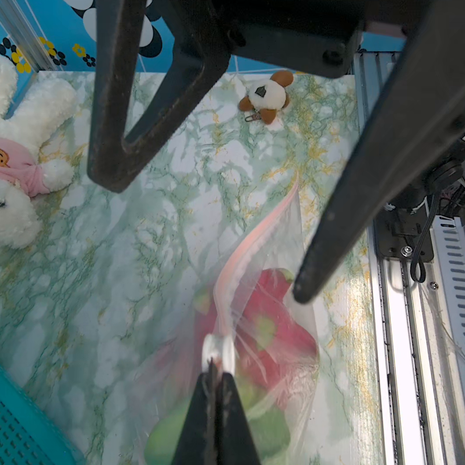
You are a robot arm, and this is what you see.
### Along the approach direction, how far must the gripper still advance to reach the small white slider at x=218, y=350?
~1 cm

